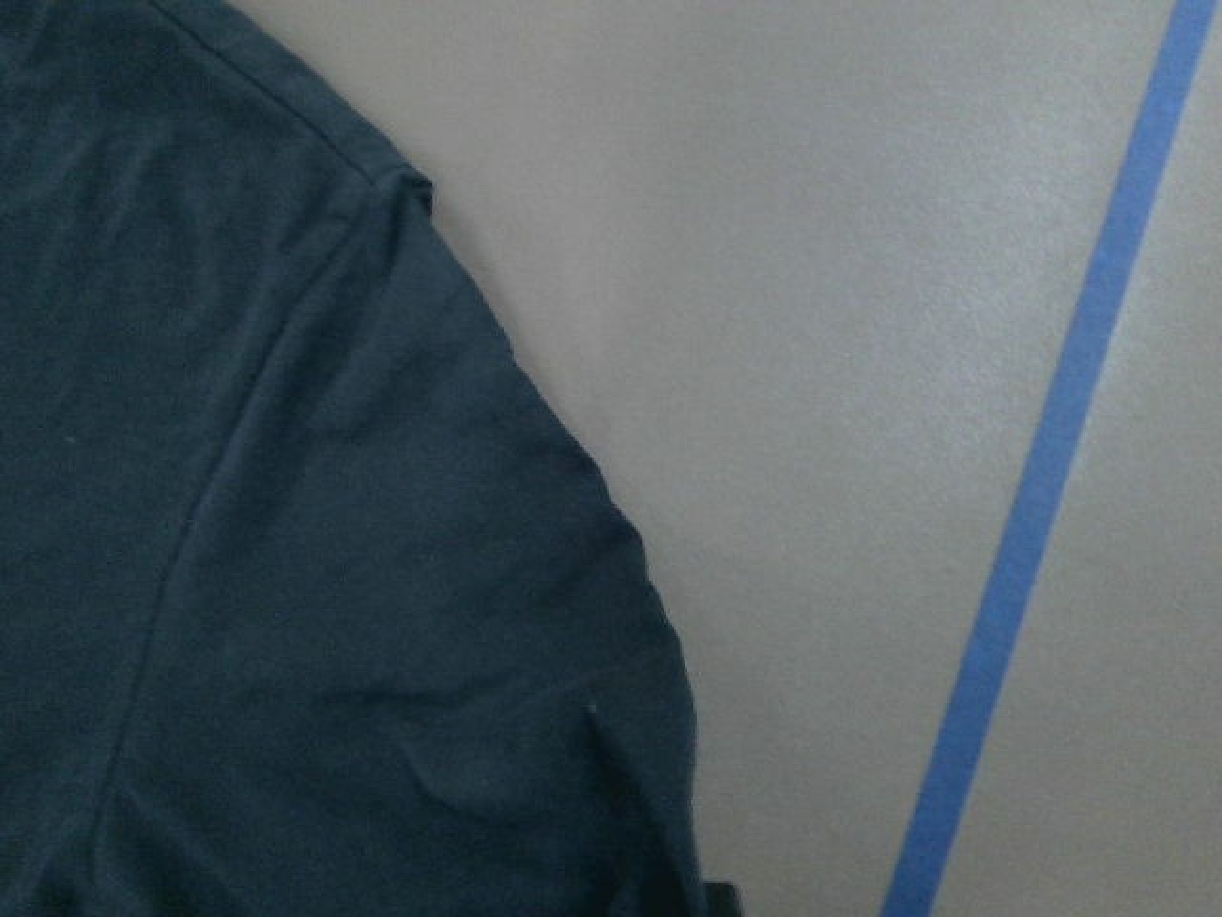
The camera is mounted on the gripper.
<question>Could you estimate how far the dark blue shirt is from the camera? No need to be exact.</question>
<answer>22 centimetres</answer>
